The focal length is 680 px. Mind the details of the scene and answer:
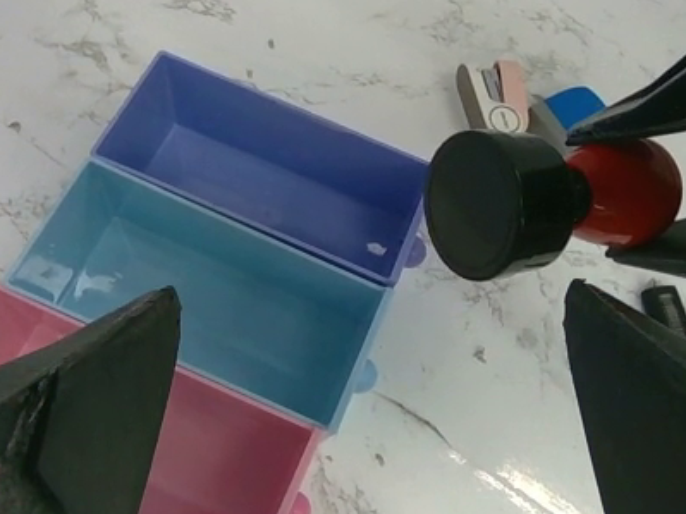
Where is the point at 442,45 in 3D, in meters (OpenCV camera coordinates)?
(0.072, -0.152, 0.474)

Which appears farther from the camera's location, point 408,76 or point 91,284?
point 408,76

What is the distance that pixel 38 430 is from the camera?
0.093m

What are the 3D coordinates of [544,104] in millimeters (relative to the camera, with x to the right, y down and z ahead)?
(135, -103, 442)

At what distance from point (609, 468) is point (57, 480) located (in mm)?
91

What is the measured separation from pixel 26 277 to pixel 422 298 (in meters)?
0.216

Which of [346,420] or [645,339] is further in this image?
[346,420]

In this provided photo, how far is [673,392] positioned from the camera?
0.094m

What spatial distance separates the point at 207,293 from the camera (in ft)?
1.294

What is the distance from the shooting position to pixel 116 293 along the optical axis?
1.274 feet

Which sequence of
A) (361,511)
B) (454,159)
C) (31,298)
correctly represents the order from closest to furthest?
(454,159) → (31,298) → (361,511)

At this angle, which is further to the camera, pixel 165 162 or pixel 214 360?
pixel 165 162

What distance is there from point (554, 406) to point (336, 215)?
17.4 cm

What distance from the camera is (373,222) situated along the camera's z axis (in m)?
0.422

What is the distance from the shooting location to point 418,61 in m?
0.468

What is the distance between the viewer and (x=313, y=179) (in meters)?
0.424

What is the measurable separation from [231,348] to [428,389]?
0.115 meters

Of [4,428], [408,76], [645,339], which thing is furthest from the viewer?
[408,76]

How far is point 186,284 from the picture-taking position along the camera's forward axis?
1.295ft

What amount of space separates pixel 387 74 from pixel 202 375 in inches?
9.76

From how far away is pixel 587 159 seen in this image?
0.641 ft

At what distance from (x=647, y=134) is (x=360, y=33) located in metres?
0.320

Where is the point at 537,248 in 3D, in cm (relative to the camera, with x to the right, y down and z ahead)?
(5.0, -0.2, 17.2)
